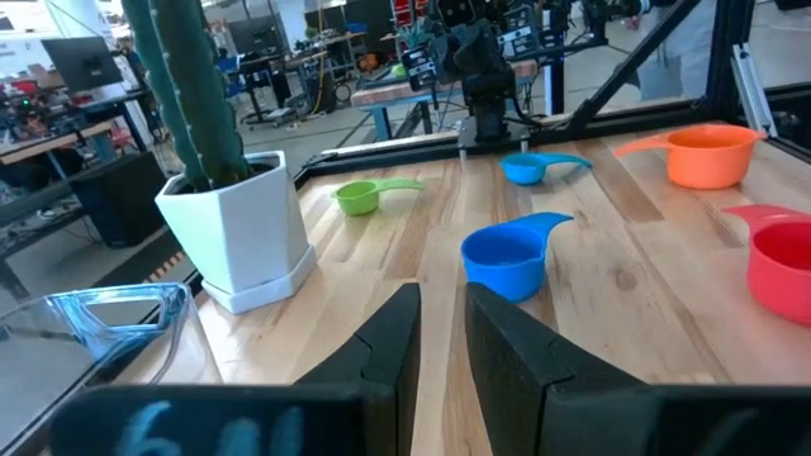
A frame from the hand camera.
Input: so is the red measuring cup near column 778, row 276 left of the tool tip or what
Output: no
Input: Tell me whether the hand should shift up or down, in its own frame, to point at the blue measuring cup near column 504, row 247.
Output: down
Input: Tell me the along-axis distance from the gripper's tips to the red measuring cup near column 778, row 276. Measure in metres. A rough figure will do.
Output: 0.15 metres
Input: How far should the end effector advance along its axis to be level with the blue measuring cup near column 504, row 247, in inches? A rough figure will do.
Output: 11 inches
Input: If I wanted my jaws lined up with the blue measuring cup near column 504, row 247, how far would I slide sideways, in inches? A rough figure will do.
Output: right: 3 inches
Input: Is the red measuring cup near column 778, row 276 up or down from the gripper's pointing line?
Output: down
